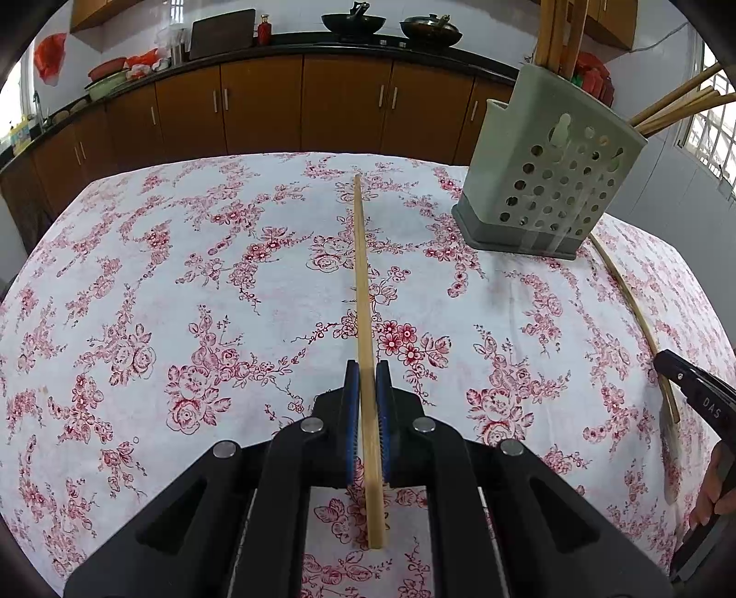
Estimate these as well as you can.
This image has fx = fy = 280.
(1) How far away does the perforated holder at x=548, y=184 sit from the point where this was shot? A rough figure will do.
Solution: Approx. 6 inches
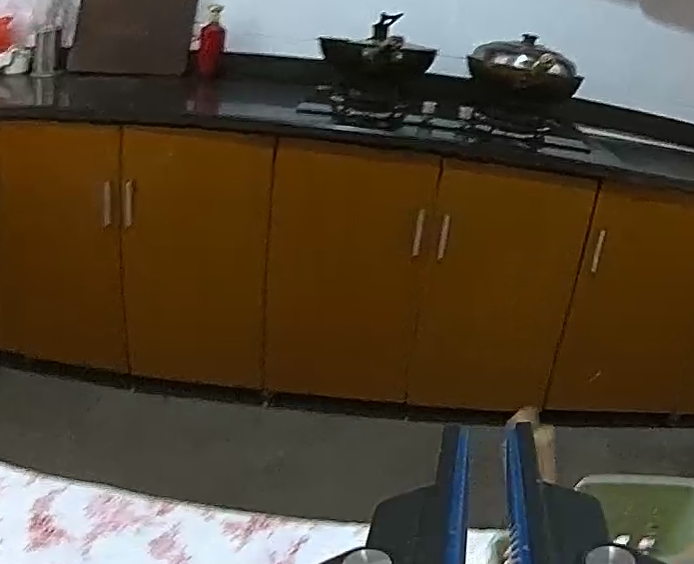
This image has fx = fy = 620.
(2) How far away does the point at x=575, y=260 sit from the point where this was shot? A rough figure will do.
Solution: Approx. 56 inches
